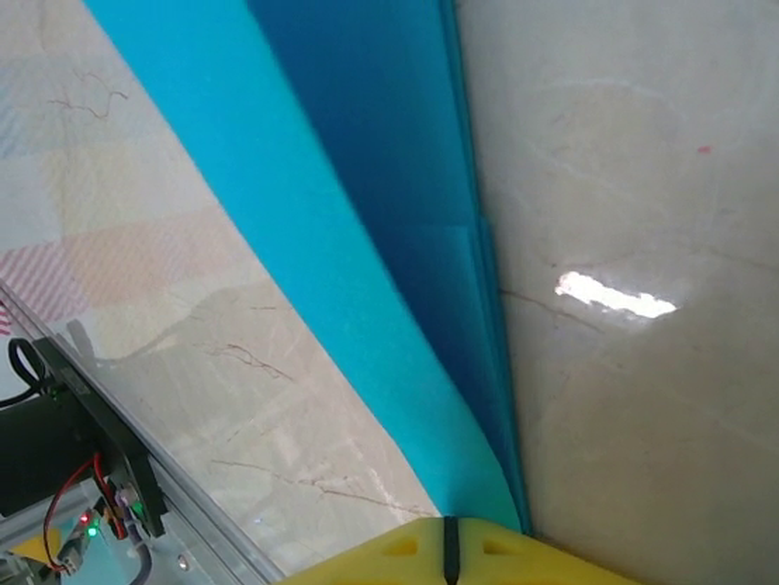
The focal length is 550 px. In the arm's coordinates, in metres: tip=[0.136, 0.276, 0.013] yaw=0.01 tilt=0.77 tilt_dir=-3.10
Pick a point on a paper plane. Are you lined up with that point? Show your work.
Paper plane: pixel (352, 197)
Going straight down, the gripper lands at: (476, 527)
Gap right in the picture ≈ -0.017 m
Gap up in the picture ≈ 0.056 m
Picture right, in the arm's axes = (cos(yaw), sin(yaw)) = (cos(0.01), sin(0.01)) = (1.000, 0.010)
Picture up, in the arm's axes = (-sin(yaw), cos(yaw)) = (-0.010, 1.000)
Move = gap right * picture right + gap up * picture up = -0.017 * (1.000, 0.010) + 0.056 * (-0.010, 1.000) = (-0.018, 0.056) m
Target = tip + move = (0.136, 0.276) + (-0.018, 0.056) = (0.118, 0.332) m
Distance to move = sqrt((-0.018)^2 + 0.056^2) = 0.059 m
Lined up (within 0.02 m)? 0.059 >= 0.02, so no
